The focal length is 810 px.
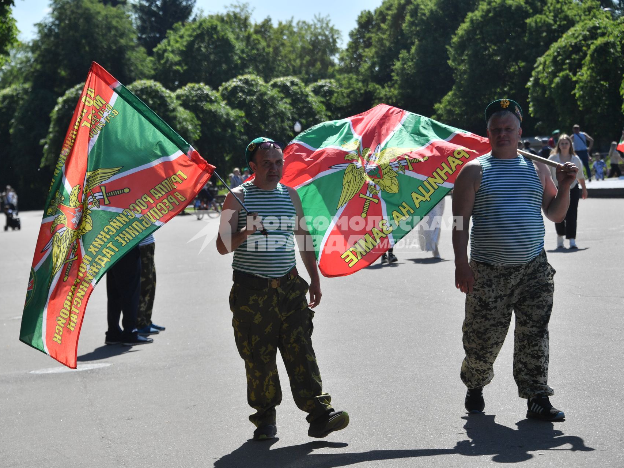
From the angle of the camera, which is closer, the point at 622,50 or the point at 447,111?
the point at 622,50

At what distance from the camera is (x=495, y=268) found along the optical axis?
481cm

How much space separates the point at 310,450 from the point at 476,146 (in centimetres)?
241

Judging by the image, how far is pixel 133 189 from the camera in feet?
17.5

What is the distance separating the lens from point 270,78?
7431 centimetres

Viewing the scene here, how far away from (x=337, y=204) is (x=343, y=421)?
159cm

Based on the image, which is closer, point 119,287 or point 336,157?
point 336,157

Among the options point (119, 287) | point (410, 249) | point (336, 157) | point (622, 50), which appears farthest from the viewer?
point (622, 50)

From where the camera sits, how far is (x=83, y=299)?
5023 mm

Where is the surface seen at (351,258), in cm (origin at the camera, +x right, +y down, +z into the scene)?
(27, 17, 546)

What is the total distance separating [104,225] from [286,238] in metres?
1.24

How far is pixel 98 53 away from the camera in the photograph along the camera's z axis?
61933 mm

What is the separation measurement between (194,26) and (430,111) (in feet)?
67.7

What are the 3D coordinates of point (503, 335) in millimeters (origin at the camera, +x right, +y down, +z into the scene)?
(1165, 618, 4899)

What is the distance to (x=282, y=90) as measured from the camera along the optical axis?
61.0 m

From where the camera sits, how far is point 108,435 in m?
5.15

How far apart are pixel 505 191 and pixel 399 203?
36.9 inches

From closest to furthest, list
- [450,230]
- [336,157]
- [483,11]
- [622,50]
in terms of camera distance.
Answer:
[336,157], [450,230], [622,50], [483,11]

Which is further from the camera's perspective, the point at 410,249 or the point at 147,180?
the point at 410,249

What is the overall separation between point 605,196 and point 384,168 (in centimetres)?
1917

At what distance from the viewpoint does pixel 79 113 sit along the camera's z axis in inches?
217

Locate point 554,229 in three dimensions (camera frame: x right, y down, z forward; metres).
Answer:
(5.01, -0.10, 16.67)

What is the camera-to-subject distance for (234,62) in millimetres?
66650
